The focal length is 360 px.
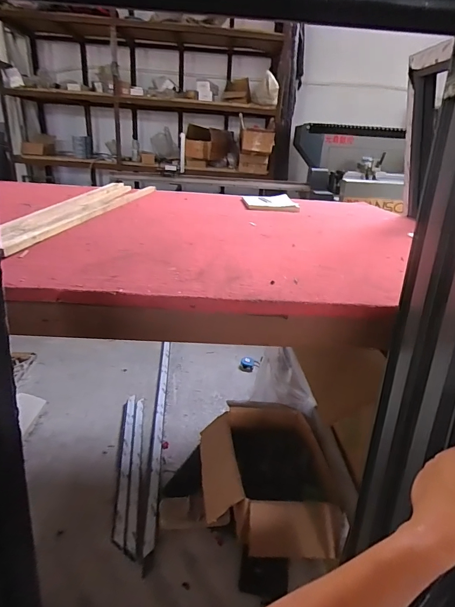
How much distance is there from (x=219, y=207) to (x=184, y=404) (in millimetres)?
803

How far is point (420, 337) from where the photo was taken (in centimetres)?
50.4

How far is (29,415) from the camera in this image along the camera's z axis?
1.35 m

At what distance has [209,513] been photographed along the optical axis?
0.92 metres

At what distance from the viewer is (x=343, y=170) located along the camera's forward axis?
7.798ft

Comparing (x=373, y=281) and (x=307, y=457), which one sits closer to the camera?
(x=373, y=281)

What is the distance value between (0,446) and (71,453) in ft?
3.18

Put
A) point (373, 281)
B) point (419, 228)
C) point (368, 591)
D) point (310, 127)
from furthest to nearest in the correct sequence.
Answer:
point (310, 127) → point (373, 281) → point (419, 228) → point (368, 591)

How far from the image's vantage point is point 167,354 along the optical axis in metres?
1.82

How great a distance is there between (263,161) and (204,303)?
235.9cm

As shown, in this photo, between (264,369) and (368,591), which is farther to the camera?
(264,369)

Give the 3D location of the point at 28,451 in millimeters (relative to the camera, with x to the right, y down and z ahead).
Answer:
(-643, 477, 1179)

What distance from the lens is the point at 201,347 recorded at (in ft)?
6.19

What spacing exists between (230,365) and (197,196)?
81.1 cm

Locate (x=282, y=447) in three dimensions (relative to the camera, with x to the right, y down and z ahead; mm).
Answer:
(170, 448, 1136)

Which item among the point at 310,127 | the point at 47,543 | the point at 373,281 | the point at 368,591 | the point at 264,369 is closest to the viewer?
the point at 368,591

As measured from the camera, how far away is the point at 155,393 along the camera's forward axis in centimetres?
152.5

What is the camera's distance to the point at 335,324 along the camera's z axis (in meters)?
0.60

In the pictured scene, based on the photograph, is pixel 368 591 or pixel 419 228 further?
pixel 419 228

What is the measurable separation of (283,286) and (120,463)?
916mm

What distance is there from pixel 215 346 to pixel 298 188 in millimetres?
1320

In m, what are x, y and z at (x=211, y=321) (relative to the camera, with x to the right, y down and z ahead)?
(-0.025, 0.028, 0.573)

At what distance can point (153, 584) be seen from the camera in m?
0.87
